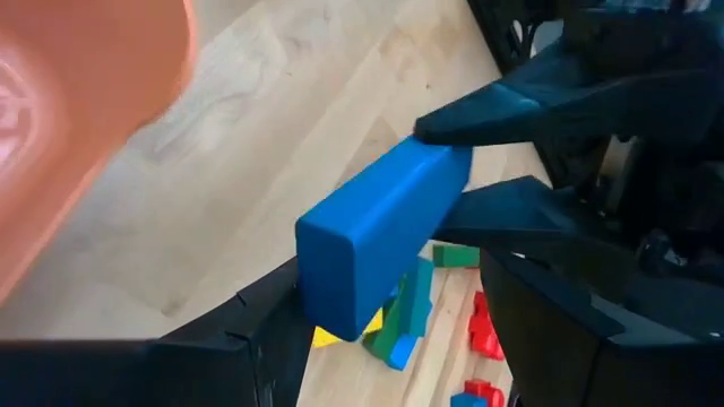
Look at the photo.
Question: Could you work out how far sideways the hand has to go to line up with the orange bin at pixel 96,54 (millimetres)?
Answer: 118 millimetres left

Question: Quick one: depth of the blue block at pixel 365,231 (millimetres)?
Answer: 76 millimetres

Question: what's the side-to-side gap from the fingers to the blue block at pixel 365,231
Give it in millimetres.
Answer: 10 millimetres left

